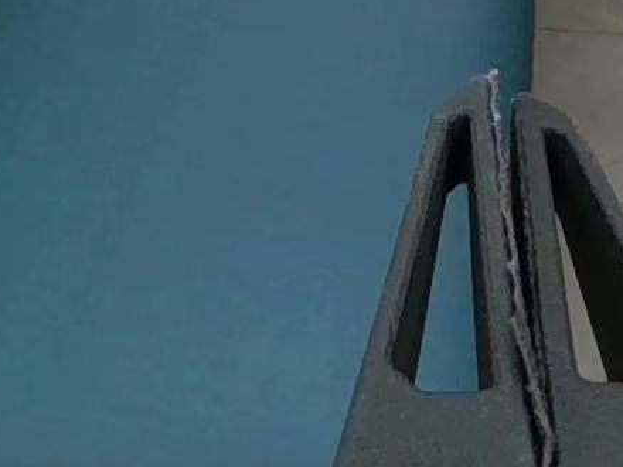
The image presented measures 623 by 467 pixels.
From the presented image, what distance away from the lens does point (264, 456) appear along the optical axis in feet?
1.917

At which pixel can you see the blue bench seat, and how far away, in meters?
[183,98], 0.756 meters

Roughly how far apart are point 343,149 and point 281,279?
0.399 feet

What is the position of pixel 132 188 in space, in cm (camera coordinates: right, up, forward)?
(-13.0, 3.5, 70.6)

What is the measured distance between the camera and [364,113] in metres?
0.725

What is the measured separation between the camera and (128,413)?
60.9 cm

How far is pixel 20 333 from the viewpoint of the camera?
647mm

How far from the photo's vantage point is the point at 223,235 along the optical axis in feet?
2.205

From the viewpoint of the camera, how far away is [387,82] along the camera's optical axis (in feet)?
2.441

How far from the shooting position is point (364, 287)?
25.01 inches

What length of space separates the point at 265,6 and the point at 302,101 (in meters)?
0.124

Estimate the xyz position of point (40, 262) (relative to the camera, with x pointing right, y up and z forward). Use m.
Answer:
(-0.188, -0.019, 0.678)

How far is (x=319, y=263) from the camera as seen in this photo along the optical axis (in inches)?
25.54

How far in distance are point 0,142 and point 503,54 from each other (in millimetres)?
414

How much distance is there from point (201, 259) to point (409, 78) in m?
0.228
